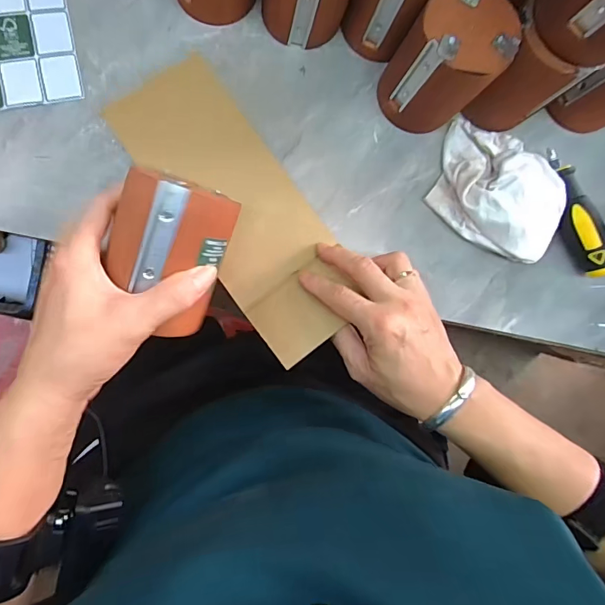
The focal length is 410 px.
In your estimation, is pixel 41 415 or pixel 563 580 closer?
pixel 563 580

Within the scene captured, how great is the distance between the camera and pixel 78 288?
0.24 metres

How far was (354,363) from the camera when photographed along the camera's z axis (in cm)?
34.4

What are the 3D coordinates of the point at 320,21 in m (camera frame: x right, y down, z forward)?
(0.016, -0.251, 0.348)

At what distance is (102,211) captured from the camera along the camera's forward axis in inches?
10.25

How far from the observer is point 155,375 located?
0.45m

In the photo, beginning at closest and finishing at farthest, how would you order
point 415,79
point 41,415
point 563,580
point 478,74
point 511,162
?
point 563,580 < point 41,415 < point 478,74 < point 415,79 < point 511,162

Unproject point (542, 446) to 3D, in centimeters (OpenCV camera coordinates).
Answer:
(17.2, 10.2, 32.6)

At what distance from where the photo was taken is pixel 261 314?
364 millimetres

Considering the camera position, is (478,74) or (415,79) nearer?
(478,74)

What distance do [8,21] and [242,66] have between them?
0.22 meters

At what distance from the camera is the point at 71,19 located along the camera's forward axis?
347 mm

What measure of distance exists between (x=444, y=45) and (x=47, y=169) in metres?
0.34

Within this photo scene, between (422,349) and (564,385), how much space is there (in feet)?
3.51

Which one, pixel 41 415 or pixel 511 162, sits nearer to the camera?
pixel 41 415

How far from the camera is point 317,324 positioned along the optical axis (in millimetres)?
352

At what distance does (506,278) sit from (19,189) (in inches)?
17.95

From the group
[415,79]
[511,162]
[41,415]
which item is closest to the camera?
[41,415]

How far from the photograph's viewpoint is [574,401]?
119.4 centimetres

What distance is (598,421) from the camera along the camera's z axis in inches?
46.97

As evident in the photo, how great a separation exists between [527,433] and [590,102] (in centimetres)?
30.4

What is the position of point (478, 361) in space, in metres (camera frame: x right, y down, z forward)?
(0.469, 0.152, 1.178)

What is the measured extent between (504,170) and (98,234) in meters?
0.34
